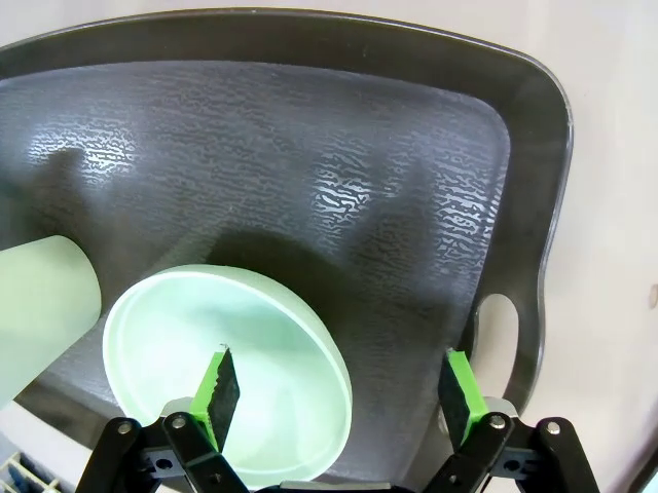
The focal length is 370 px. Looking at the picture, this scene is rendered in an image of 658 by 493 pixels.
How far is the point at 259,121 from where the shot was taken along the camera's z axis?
161 mm

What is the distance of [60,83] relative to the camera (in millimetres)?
169

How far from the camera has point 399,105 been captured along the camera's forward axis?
151 millimetres

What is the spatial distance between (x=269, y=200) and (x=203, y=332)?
0.076m

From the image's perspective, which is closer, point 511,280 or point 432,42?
point 432,42

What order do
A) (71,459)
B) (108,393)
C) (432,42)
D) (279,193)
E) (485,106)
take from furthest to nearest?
(71,459), (108,393), (279,193), (485,106), (432,42)

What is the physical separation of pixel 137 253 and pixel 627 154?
0.266 metres

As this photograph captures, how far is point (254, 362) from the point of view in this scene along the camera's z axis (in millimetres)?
184

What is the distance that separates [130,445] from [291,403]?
0.341ft

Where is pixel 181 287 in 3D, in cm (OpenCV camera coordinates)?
(-7.1, 1.5, 17.0)

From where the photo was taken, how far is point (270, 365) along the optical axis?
0.182m

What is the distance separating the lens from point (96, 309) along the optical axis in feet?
0.651

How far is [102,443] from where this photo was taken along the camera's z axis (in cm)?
7.7

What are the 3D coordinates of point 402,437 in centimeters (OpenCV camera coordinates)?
(4.2, 10.6, 19.8)

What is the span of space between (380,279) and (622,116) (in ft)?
0.496

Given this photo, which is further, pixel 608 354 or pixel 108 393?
pixel 108 393

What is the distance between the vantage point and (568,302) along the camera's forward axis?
167mm
